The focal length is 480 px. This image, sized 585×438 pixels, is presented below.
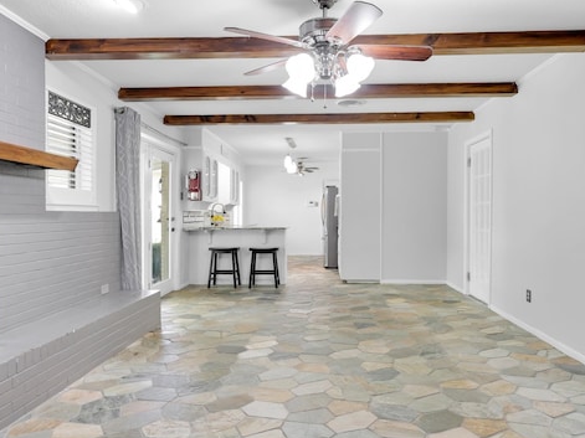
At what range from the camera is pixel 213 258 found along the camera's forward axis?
23.3 feet

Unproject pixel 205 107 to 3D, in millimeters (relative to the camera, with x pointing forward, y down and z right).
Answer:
(5812, -1362, -1054)

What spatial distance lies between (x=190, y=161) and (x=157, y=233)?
1343mm

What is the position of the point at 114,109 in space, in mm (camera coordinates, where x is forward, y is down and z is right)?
(4846, -1104, -1788)

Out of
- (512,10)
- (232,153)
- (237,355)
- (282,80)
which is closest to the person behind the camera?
(512,10)

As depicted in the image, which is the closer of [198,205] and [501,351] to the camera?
[501,351]

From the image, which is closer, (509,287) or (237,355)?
(237,355)

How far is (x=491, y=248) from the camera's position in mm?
5361

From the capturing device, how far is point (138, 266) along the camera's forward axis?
4.81 metres

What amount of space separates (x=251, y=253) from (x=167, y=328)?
8.84ft

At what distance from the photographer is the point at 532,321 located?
14.2ft

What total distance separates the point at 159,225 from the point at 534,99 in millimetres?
4661

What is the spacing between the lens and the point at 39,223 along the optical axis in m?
3.49

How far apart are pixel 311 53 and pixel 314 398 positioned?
2.11 m

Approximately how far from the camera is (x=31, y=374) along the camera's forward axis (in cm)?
273

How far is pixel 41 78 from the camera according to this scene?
11.6 ft

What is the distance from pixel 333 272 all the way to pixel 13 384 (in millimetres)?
6773

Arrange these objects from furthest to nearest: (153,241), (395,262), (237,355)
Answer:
(395,262)
(153,241)
(237,355)

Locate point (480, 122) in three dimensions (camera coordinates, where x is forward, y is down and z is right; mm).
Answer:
(5810, -1202, 2330)

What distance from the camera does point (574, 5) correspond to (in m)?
2.89

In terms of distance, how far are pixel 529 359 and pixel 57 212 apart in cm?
379

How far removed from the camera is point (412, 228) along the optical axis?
7.26 metres

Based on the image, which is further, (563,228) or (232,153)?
(232,153)
